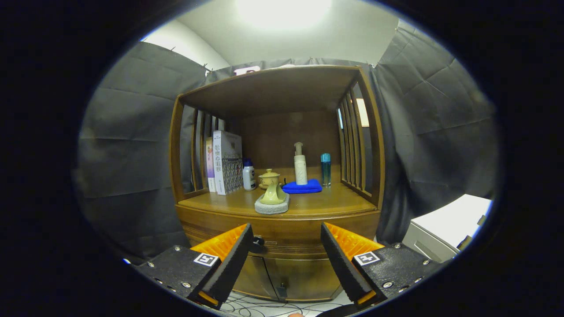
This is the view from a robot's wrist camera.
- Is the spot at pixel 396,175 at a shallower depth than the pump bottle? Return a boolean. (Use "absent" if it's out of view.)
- False
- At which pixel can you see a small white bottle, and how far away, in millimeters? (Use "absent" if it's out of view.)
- 249,175, 515 millimetres
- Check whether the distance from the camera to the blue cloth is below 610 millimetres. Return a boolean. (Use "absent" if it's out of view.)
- True
